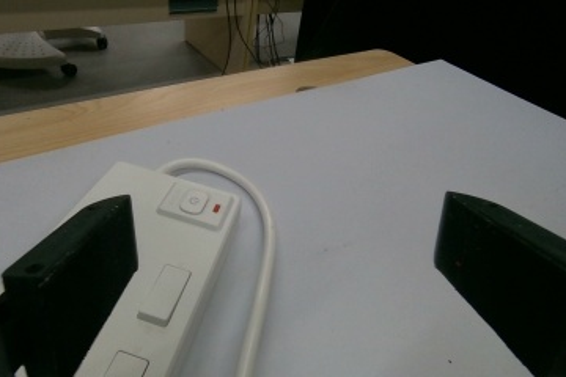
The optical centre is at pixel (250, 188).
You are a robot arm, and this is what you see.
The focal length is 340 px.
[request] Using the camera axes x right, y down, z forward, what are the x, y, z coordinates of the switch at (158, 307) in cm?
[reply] (-4.1, 5.3, 15.2)
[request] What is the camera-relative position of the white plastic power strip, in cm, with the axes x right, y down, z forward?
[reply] (-3.6, 1.4, 19.2)
